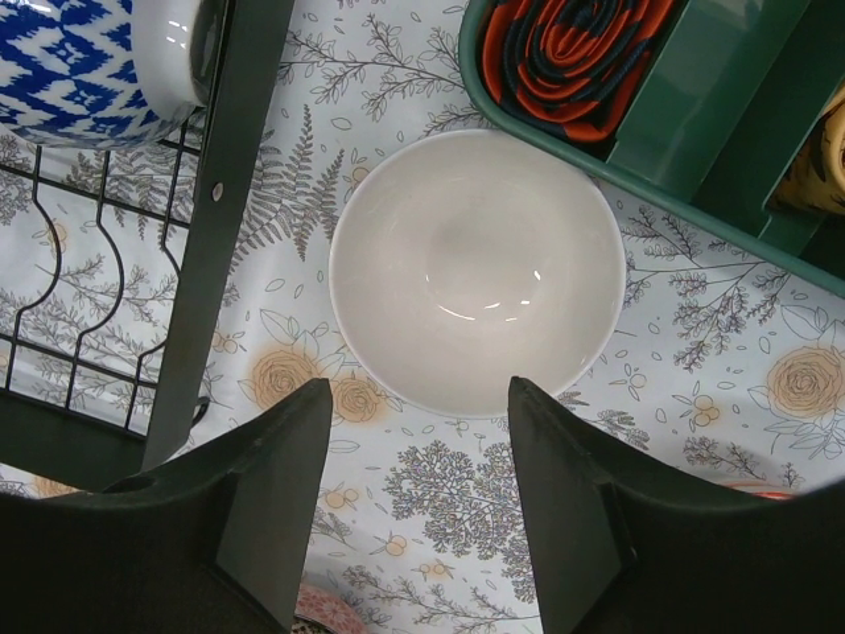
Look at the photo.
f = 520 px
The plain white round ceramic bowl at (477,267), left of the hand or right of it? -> right
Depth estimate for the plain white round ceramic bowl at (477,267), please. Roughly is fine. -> roughly 27 cm
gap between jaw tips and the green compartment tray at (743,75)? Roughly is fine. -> roughly 21 cm
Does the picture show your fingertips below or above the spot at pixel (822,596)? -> above
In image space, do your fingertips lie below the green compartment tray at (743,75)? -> yes
